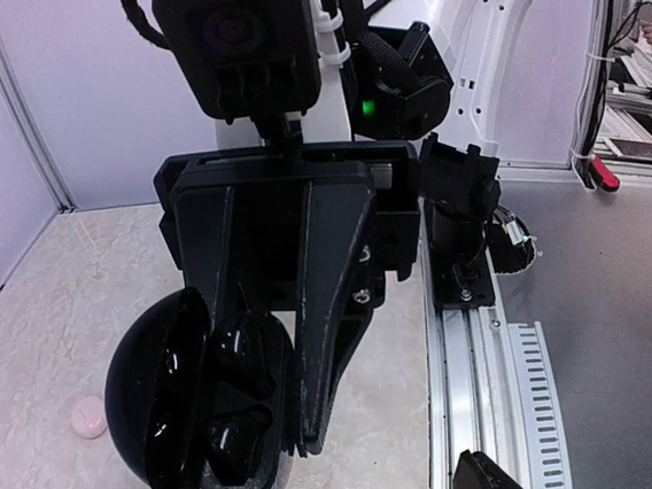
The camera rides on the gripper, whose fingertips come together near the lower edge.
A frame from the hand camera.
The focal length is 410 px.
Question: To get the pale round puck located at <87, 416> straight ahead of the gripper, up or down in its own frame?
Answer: down

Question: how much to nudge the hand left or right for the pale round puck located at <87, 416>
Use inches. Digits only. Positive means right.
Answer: -10.1

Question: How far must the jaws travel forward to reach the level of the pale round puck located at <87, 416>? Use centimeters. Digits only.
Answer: 20.2

